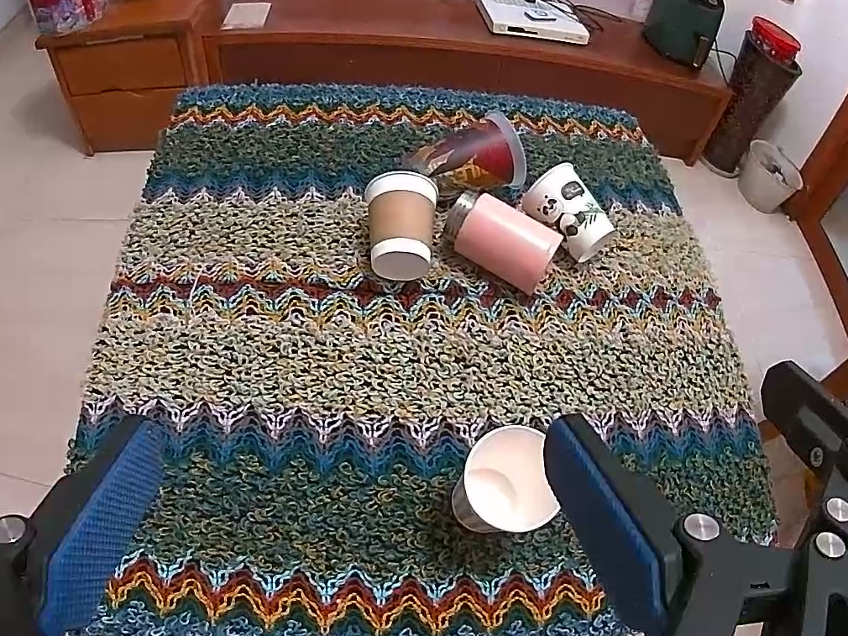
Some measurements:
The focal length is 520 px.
> From this photo, how wide is the pink tumbler located at column 503, row 241, in centimetres? Digits only.
6
> Camera-wise, the checked paper cup located at column 503, row 491 or the red cup located at column 469, row 159, which is closer?
checked paper cup
> Which is closer: the panda cup located at column 570, row 209, the wooden TV cabinet located at column 431, row 49?
panda cup
> From the zigzag knitted cloth located at column 331, row 357, how far is the wooden TV cabinet located at column 431, row 49, in centimetres? Digits only.
118
> the depth at the zigzag knitted cloth located at column 331, row 357, in centimetres? Digits only.
44
